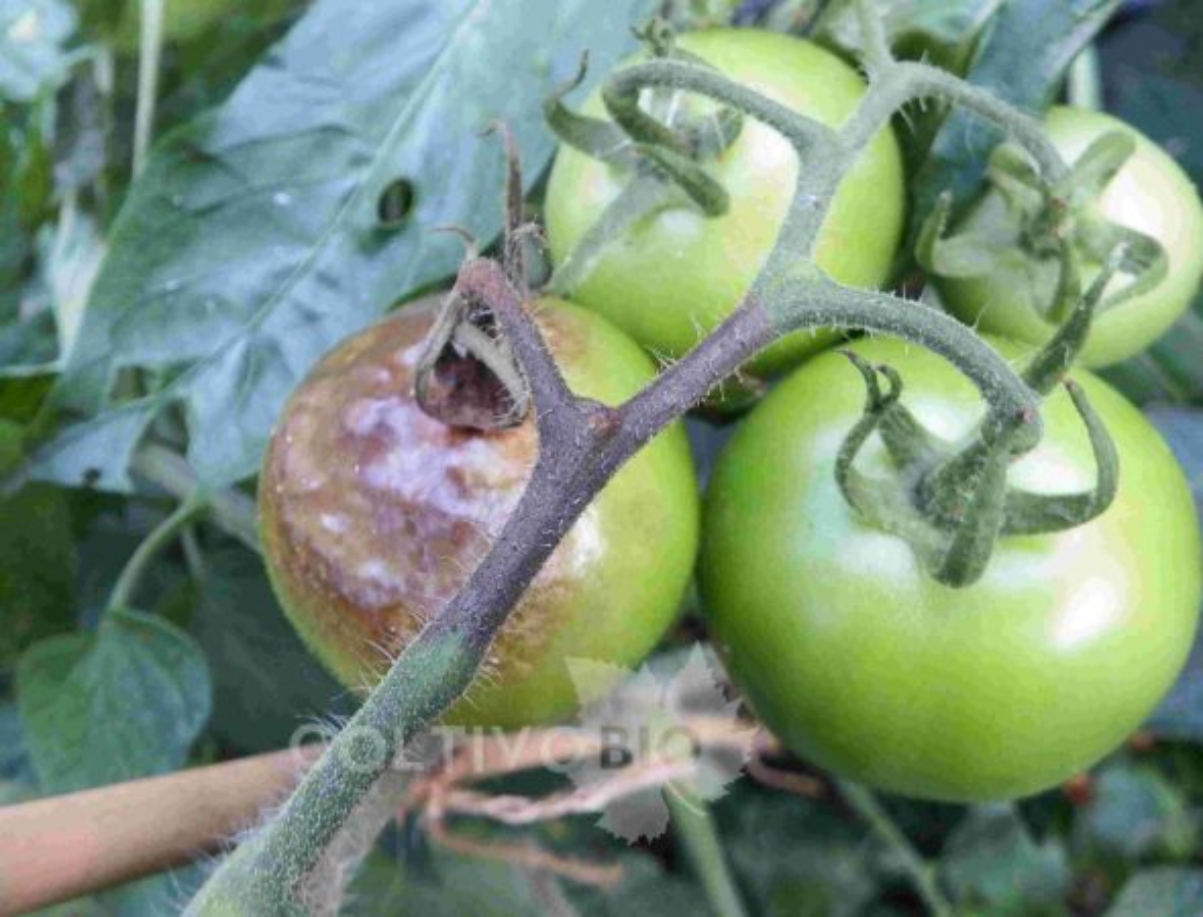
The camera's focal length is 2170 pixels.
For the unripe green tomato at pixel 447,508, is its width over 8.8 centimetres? no
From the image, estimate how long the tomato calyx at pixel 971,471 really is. 49 millimetres
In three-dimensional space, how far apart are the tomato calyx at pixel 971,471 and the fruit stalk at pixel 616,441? 68 millimetres
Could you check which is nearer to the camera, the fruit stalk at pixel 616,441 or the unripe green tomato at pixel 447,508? the fruit stalk
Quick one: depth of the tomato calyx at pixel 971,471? 284 millimetres
